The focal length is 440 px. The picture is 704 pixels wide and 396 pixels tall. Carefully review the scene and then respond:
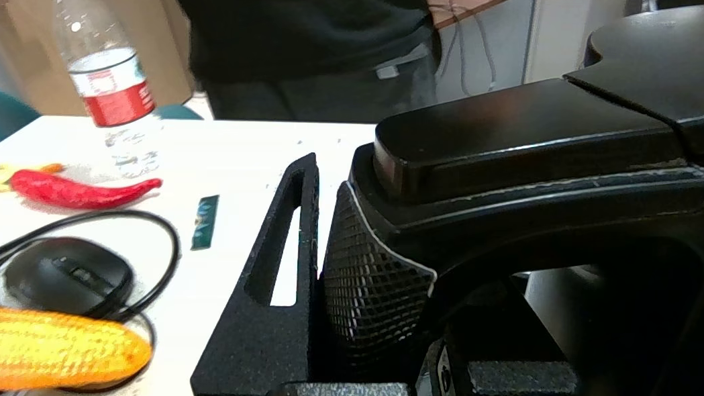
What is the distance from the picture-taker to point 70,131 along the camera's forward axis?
0.542 m

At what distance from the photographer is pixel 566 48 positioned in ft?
5.342

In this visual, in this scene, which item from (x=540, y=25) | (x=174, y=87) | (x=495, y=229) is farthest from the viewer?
(x=174, y=87)

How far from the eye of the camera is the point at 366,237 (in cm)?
6.9

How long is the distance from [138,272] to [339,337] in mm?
307

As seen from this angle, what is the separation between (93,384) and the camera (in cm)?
26.6

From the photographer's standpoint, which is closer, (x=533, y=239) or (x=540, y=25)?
(x=533, y=239)

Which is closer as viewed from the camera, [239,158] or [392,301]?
[392,301]

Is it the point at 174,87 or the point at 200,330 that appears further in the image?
the point at 174,87

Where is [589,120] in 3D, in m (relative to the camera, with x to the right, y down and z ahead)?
(0.036, -0.012, 0.068)

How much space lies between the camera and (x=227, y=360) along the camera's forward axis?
7.3cm

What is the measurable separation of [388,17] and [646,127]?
1.675 ft

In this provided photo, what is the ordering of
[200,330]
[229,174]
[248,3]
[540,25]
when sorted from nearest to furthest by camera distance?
[200,330]
[229,174]
[248,3]
[540,25]

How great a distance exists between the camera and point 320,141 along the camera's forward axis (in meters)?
0.476

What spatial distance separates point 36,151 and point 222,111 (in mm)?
249

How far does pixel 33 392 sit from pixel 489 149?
1.032 ft

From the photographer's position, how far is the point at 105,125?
415 mm

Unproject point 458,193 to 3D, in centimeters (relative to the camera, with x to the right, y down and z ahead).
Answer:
(1.5, -0.1, 6.5)

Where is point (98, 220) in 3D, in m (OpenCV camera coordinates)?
(-0.234, 0.021, 0.390)

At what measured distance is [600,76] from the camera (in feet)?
0.270

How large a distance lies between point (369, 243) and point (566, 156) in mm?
31

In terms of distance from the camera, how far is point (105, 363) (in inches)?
9.79

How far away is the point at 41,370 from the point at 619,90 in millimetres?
296
